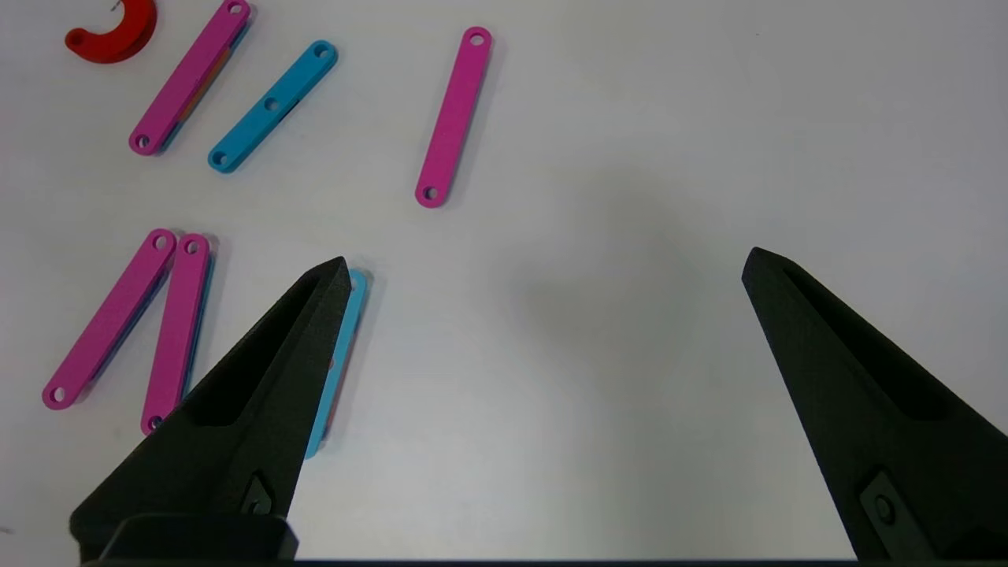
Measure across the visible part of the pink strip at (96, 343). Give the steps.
Actual span ≈ 13.0 cm
Edges: (52, 409), (172, 233)
Apparent span = √((172 - 52)² + (409 - 233)²) = 213 px
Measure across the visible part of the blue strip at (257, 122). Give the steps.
Actual span ≈ 11.8 cm
Edges: (214, 169), (332, 45)
Apparent span = √((332 - 214)² + (169 - 45)²) = 171 px
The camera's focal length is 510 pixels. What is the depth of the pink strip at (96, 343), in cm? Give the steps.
Depth = focal length · actual span / apparent span = 510 · 13.0 / 213 = 31.1 cm
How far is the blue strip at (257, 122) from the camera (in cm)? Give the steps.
Depth = focal length · actual span / apparent span = 510 · 11.8 / 171 = 35.2 cm
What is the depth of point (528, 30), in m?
0.36
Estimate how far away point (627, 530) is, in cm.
30.3
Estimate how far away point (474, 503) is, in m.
0.31
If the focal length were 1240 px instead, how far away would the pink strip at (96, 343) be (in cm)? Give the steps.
Depth = focal length · actual span / apparent span = 1240 · 13.0 / 213 = 75.7 cm
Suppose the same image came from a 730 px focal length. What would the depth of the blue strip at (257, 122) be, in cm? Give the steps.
Depth = focal length · actual span / apparent span = 730 · 11.8 / 171 = 50.4 cm
